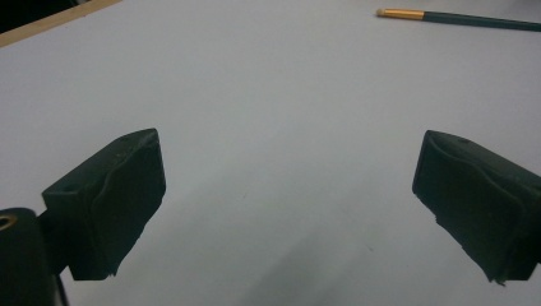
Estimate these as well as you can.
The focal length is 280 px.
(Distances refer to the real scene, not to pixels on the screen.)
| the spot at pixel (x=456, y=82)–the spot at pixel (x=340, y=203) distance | 14.3cm. |
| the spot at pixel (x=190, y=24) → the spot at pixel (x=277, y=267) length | 27.1cm. |
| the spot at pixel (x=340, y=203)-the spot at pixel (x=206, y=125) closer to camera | The spot at pixel (x=340, y=203). |
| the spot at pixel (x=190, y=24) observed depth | 30.0cm. |
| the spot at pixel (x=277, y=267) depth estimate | 13.6cm. |
